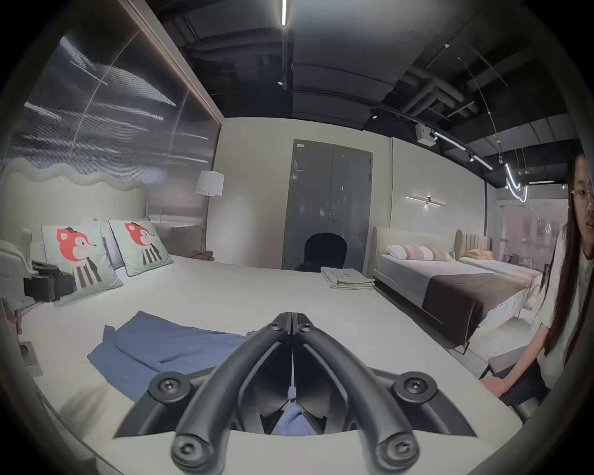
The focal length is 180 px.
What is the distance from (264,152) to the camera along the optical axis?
274.9 centimetres

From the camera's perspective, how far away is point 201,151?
227.1 cm

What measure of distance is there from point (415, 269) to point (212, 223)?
3.107 metres

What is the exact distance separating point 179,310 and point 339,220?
106.72 inches

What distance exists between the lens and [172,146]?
1.551 meters

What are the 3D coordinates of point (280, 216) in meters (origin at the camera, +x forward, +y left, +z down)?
(2.859, 0.271, -0.367)

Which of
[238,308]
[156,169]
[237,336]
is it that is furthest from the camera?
[156,169]

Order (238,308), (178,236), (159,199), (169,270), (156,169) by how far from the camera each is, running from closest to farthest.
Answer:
(238,308) < (169,270) < (156,169) < (159,199) < (178,236)

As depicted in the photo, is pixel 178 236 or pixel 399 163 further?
pixel 399 163

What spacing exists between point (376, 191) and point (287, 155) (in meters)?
1.689

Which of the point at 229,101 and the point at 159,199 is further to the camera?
the point at 229,101

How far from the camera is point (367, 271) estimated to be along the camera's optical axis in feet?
9.884

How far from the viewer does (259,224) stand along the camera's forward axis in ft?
9.355

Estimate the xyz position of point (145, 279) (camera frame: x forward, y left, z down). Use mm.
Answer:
(718, 836, 228)

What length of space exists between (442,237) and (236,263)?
4.187 m

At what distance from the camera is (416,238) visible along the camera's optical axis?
2.757 m

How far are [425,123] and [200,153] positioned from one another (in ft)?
12.023

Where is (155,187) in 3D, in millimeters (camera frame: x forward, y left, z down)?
(1424, 1508, -538)

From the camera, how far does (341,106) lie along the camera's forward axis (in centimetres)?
219.6

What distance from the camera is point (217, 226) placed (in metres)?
2.821

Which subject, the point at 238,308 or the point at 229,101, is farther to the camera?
the point at 229,101

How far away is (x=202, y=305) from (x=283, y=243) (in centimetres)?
229.3

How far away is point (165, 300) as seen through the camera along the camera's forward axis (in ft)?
1.916
